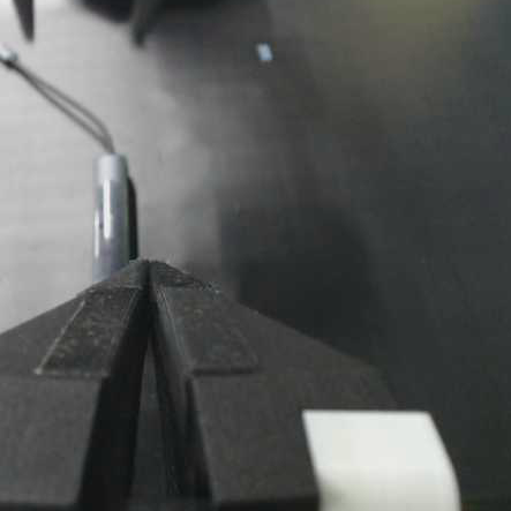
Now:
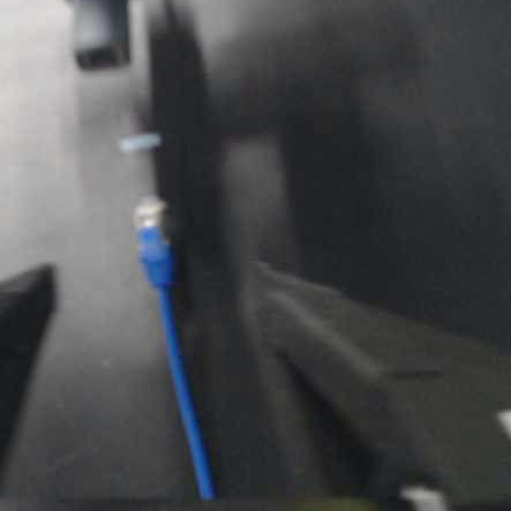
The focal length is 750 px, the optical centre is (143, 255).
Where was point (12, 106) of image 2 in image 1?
out of view
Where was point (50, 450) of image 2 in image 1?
out of view
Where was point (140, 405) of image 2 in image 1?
out of view
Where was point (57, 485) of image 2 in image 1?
out of view
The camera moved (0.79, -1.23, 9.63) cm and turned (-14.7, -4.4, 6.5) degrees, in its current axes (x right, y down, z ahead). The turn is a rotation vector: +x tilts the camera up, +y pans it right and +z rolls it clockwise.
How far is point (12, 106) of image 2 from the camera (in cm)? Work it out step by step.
Same point in image 1: out of view, so can't triangulate
Depth: about 37.1 cm
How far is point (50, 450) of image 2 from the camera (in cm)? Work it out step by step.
Same point in image 1: out of view, so can't triangulate
Depth: about 29.6 cm
